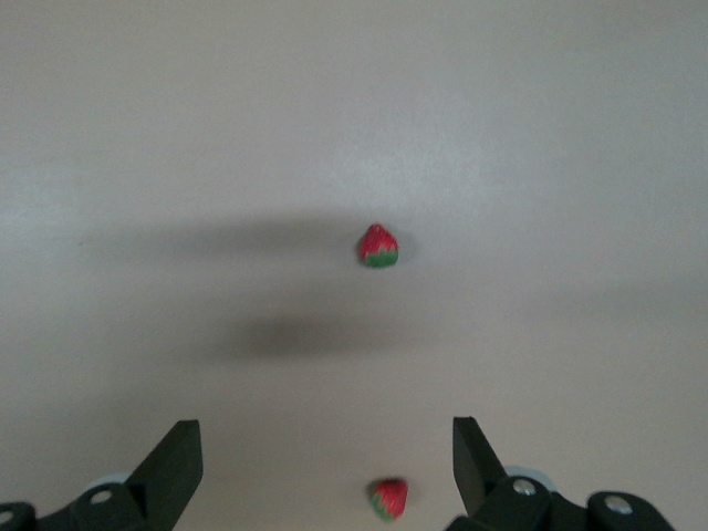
the spot at pixel (478,466) camera distance (cm) = 11.6
the spot at pixel (481,201) depth value (cm) = 36.8
lens-to-spot at pixel (318,306) distance (cm) = 38.1
the spot at pixel (593,224) depth (cm) = 37.0
3D dist the spot at pixel (168,293) to the spot at pixel (318,306) (cm) = 13.2
3D dist the spot at pixel (478,466) to the spot at pixel (469,229) (cm) = 27.8
